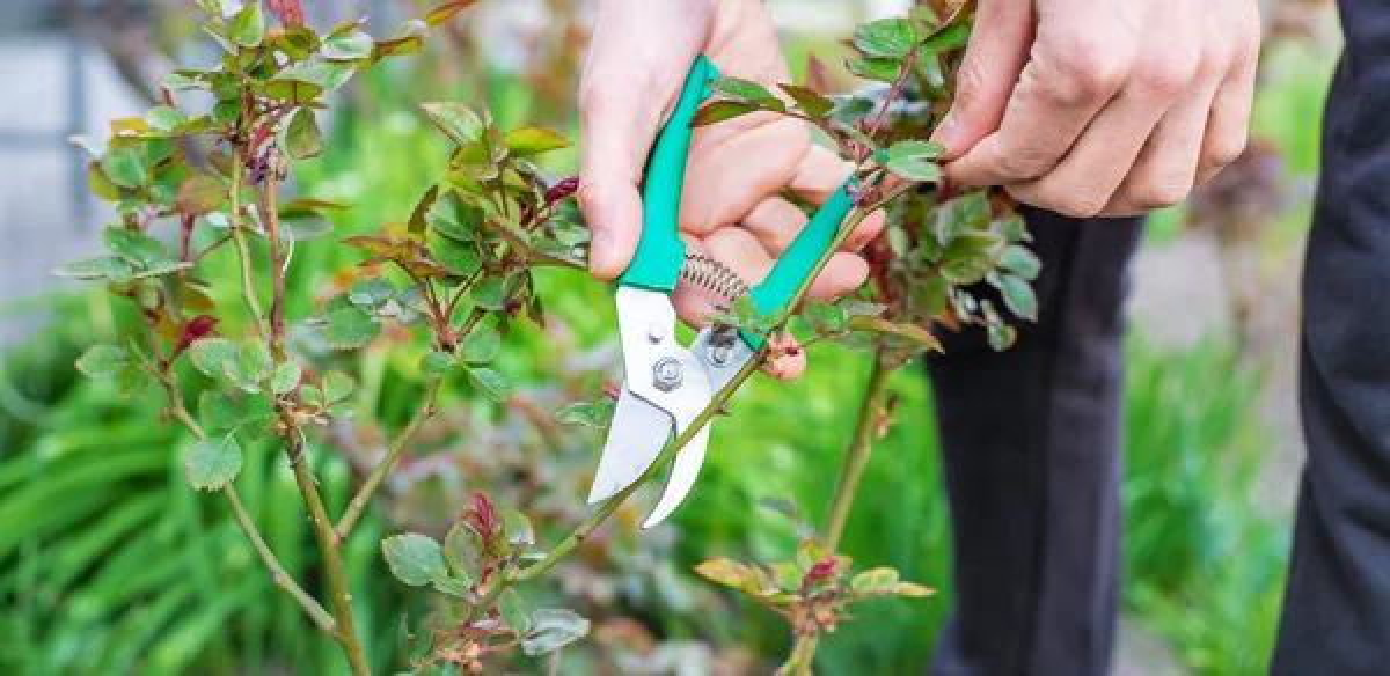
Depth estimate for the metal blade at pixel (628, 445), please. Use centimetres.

91.0

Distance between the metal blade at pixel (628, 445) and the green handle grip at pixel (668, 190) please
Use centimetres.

11.1

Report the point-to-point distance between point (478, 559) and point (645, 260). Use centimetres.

14.1

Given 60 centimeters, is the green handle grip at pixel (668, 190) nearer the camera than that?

no

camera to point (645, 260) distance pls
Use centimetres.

92.5

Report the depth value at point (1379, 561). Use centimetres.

99.7

